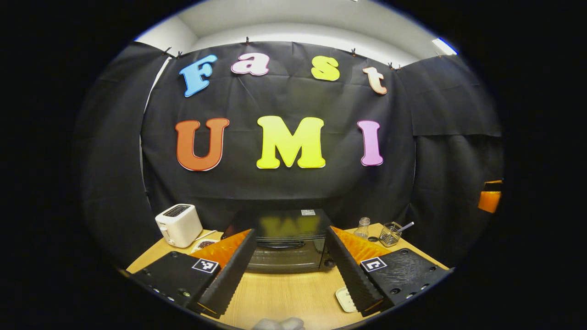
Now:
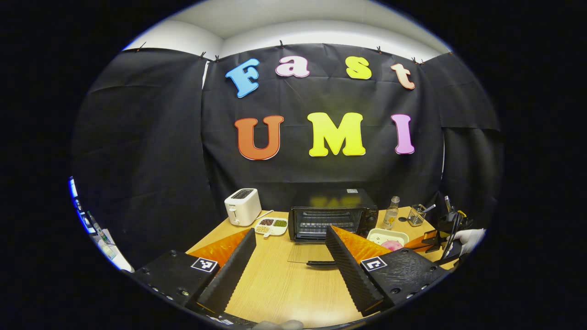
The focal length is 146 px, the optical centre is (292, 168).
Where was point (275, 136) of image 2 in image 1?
[218, 142]
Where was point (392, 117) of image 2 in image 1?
[359, 124]
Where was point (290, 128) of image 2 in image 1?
[235, 133]
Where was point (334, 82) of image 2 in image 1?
[294, 82]
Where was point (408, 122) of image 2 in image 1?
[377, 130]
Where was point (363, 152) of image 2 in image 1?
[322, 164]
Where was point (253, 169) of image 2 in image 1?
[192, 182]
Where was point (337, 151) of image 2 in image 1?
[291, 163]
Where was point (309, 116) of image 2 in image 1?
[259, 120]
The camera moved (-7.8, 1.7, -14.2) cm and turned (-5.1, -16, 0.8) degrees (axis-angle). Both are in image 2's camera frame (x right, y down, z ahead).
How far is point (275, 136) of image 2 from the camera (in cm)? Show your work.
Same point in image 1: (218, 142)
Lens distortion: too large to triangulate
Depth by eye ~ 82.4 cm
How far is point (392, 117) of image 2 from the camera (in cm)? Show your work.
Same point in image 1: (359, 124)
Lens distortion: too large to triangulate
Depth by eye ~ 69.7 cm
